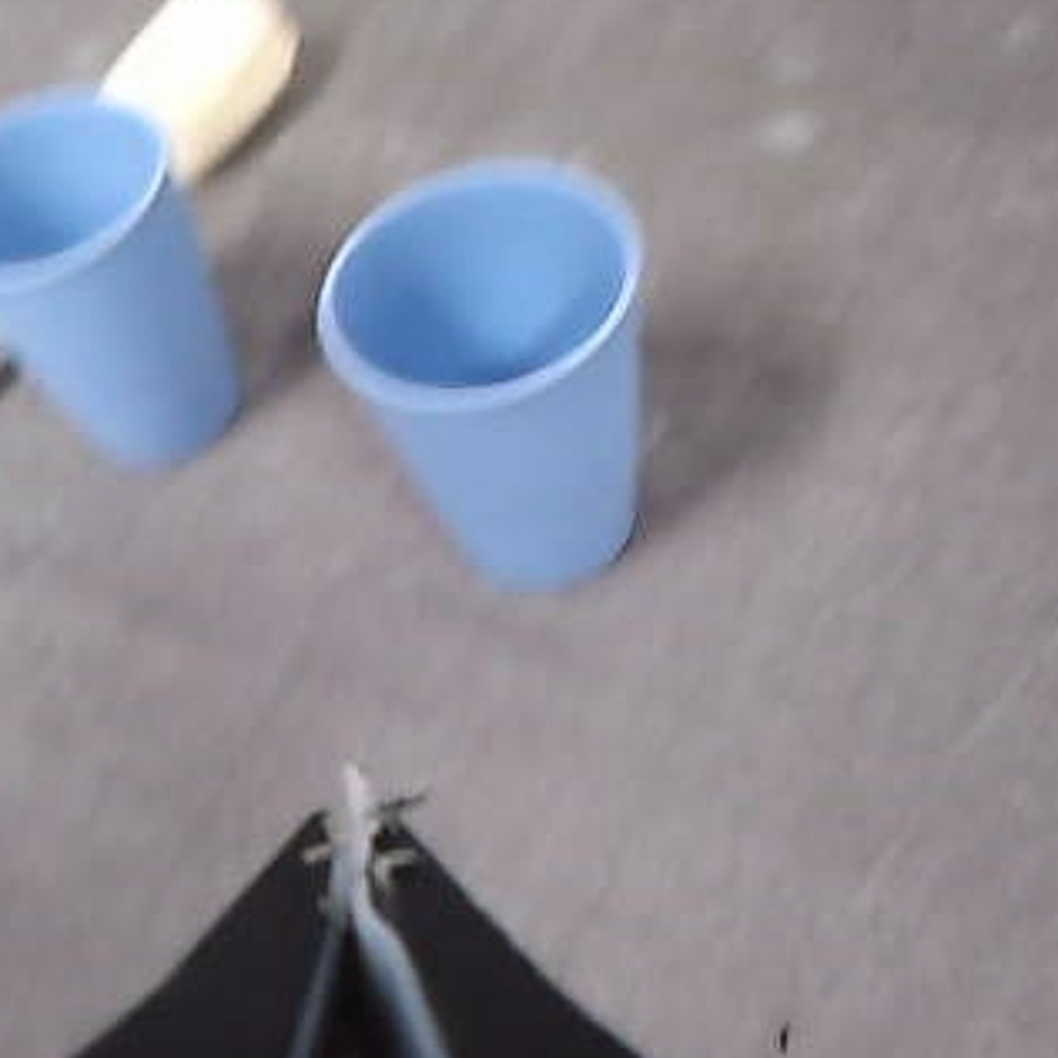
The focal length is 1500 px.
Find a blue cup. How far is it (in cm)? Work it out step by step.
Pixel: (477, 313)
Endpoints: (475, 566), (482, 165)
Apparent size = √((482 − 475)² + (566 − 165)²) = 401 px
Actual size ≈ 11.7 cm
Distance from the camera = focal length × actual size ÷ apparent size = 1500 × 11.7 ÷ 401 = 43.8 cm
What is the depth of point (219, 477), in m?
0.518
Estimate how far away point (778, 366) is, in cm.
47.8
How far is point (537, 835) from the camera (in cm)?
41.4
